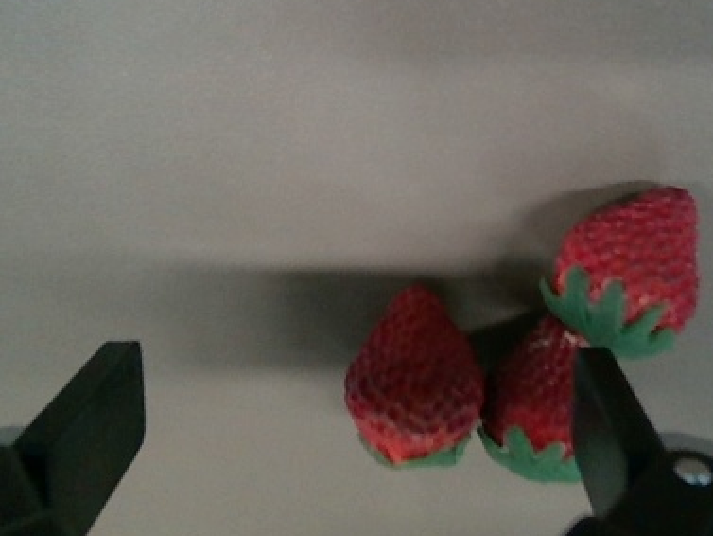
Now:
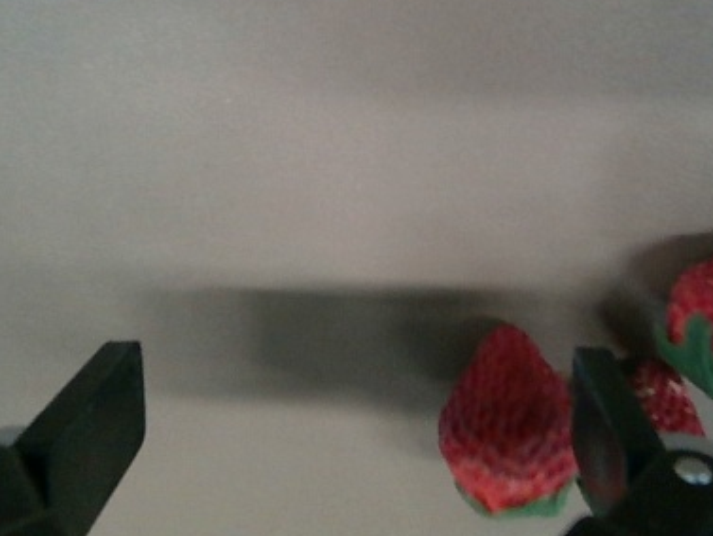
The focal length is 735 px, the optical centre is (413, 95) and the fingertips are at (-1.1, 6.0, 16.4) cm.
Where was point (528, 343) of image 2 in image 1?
[434, 303]
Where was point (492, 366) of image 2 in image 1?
[401, 325]
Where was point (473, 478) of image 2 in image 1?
[378, 431]
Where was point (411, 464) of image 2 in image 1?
[337, 424]
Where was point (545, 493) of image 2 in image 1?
[445, 445]
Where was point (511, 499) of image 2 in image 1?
[413, 451]
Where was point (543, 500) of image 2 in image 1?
[443, 452]
